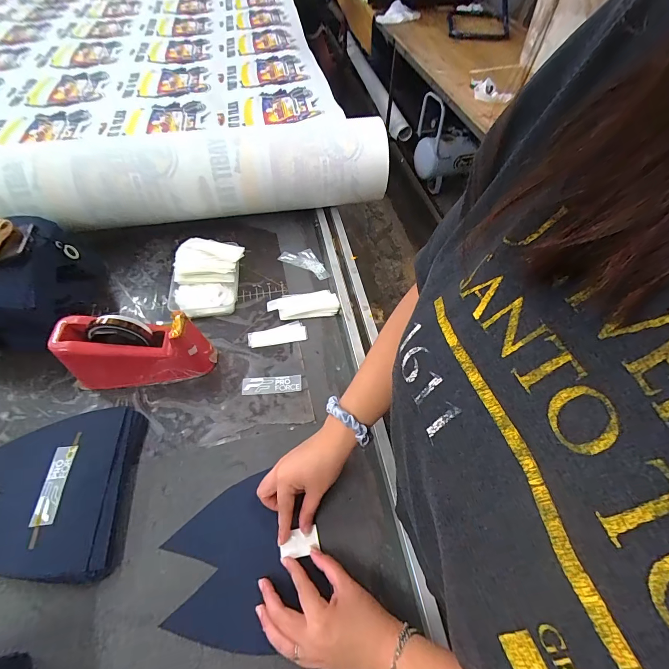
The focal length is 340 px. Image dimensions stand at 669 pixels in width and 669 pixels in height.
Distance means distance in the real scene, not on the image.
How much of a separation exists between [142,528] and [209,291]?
386mm

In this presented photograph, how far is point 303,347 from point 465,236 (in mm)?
399

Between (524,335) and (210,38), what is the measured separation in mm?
1821

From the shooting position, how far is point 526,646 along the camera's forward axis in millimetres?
149

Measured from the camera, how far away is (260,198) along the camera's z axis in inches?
27.35

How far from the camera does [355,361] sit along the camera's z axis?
0.580 metres

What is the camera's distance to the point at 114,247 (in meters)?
0.695

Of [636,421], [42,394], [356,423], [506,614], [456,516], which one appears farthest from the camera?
[42,394]

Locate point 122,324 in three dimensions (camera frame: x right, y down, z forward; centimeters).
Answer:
(-30.3, -1.4, 48.5)

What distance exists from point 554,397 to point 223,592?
1.425 feet

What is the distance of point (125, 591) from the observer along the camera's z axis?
40.0 centimetres

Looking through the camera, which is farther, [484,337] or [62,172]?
[62,172]

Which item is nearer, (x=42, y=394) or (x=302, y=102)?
(x=42, y=394)

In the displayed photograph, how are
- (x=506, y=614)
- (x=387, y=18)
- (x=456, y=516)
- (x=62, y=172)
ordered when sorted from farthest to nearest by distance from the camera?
(x=387, y=18) → (x=62, y=172) → (x=456, y=516) → (x=506, y=614)

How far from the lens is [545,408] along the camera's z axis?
166 millimetres

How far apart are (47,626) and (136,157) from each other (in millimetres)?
682

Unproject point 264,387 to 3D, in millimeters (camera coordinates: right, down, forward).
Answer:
(-114, 87, 554)

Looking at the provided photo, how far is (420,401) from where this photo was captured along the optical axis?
0.748 feet

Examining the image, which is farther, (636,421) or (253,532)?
(253,532)

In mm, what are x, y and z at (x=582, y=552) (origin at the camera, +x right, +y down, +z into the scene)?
(100, 88, 138)

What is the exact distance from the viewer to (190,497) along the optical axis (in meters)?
0.458

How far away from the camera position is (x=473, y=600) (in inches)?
6.99

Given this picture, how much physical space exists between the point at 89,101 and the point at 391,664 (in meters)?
1.512
